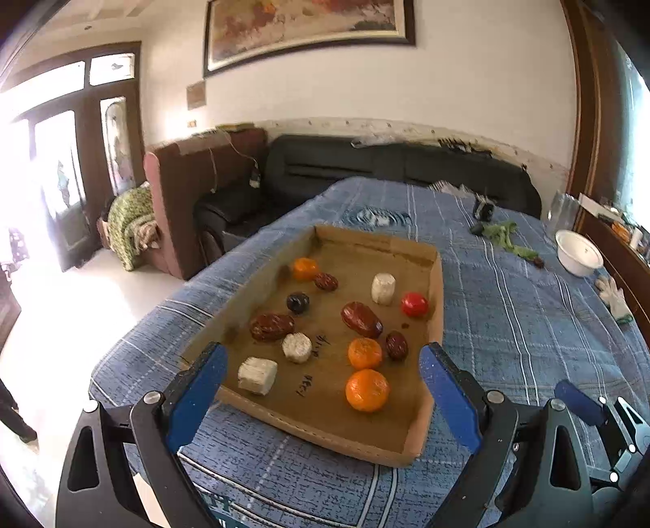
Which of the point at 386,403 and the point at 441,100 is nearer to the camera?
the point at 386,403

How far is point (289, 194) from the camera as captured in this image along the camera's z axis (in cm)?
157.6

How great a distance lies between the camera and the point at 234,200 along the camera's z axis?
140.3 centimetres

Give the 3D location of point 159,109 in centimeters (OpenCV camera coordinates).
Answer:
(-197.6, -196.4, 202.5)

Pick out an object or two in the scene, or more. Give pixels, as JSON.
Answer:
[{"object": "cardboard tray", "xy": [436, 280]}]

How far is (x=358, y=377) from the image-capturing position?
0.182 metres

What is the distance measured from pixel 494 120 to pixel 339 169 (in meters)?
1.108

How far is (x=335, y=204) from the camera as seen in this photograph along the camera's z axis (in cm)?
58.0

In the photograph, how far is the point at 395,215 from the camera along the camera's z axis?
1.780ft

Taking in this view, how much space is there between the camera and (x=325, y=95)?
145.9 centimetres

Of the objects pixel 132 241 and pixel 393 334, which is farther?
pixel 132 241

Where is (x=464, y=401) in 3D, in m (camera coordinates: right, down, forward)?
(0.048, 0.044, 0.067)

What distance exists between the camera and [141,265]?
1731 mm

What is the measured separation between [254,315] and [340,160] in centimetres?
138.7

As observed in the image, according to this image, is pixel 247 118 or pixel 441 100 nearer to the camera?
pixel 441 100

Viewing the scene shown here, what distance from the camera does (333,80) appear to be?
4.503ft

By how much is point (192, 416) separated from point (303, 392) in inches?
5.63

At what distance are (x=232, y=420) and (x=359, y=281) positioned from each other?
23.3 cm
